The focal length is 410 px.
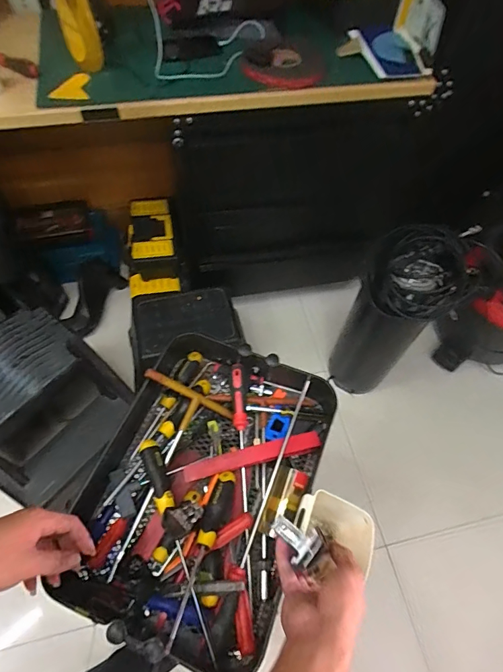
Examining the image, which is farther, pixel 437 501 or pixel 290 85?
pixel 437 501

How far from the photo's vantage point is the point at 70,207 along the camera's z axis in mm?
1673

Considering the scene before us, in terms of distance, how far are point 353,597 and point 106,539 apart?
37.4cm

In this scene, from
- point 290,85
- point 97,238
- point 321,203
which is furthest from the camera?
point 97,238

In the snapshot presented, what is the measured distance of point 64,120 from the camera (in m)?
0.899

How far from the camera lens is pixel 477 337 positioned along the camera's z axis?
149.8 cm

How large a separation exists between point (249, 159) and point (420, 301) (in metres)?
0.587

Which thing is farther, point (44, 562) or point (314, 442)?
point (314, 442)

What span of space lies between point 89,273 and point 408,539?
4.836 ft

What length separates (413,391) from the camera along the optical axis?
59.55 inches

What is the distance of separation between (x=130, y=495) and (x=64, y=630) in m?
0.822

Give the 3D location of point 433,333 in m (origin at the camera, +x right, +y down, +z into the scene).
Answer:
(0.706, -0.009, 1.588)

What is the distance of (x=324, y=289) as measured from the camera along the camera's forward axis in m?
1.597

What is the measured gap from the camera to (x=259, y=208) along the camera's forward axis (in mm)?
1260

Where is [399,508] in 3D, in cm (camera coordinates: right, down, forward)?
(48.2, 55.8, 132.8)

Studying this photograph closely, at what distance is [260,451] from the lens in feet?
2.089

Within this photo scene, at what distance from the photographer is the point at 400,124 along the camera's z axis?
1095 millimetres

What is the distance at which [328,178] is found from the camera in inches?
47.89

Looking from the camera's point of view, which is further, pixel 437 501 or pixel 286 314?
pixel 286 314

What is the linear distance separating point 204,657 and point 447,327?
1381 mm

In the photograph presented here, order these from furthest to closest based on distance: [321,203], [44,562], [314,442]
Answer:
[321,203] > [314,442] > [44,562]

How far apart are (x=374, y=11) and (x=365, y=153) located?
0.319 metres

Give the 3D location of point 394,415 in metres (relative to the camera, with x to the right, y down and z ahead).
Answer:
(0.521, 0.291, 1.492)
